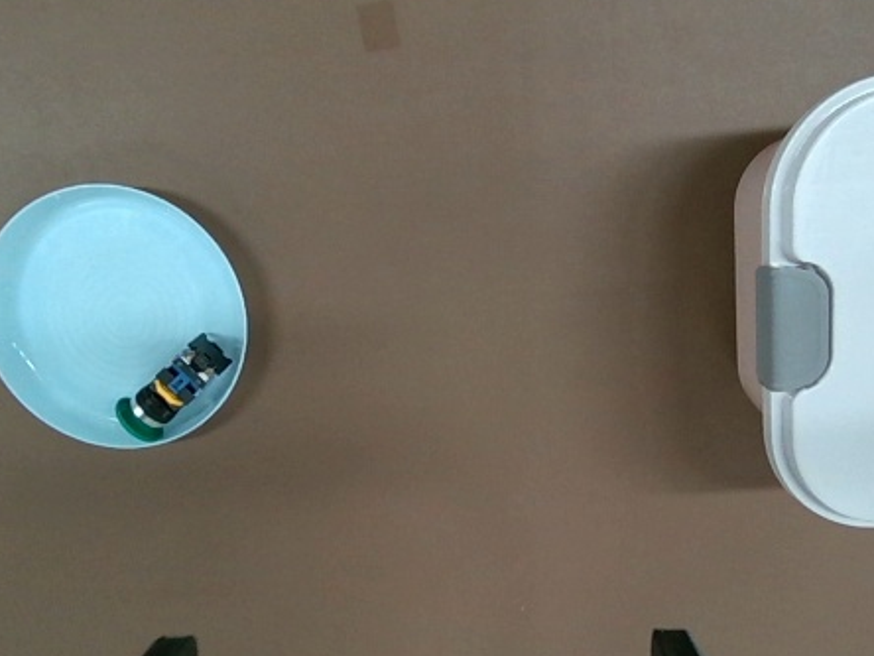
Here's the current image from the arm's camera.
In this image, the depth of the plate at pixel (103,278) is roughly 0.535 m.
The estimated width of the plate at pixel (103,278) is 0.187 m.
